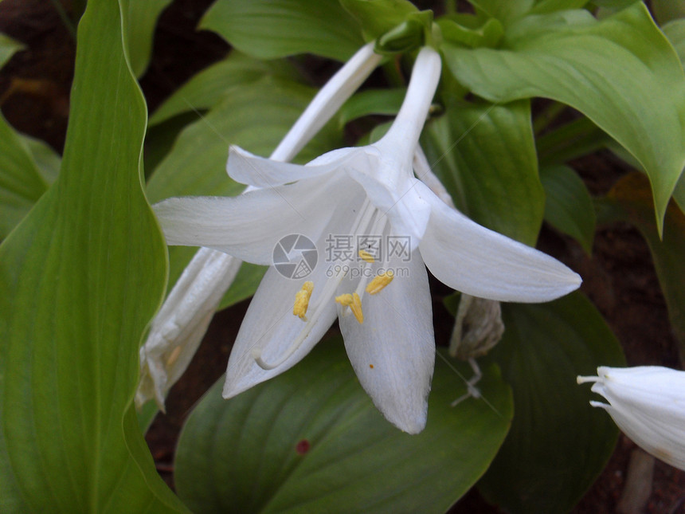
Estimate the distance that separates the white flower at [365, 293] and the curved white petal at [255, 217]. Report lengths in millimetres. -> It comes to 33mm.
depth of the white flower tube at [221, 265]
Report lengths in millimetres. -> Around 183mm.
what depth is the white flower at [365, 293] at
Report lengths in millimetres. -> Roughly 173mm from the viewpoint.
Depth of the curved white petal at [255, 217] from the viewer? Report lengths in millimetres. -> It's about 162mm away.
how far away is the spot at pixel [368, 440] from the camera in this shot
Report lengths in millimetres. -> Roughly 200mm from the viewpoint.
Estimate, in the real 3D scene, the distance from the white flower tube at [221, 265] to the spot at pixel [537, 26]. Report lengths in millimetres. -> I get 120mm.
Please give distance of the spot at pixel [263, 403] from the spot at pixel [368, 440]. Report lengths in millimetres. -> ~34mm
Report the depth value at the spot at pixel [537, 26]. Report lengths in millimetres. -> Its depth is about 215mm.
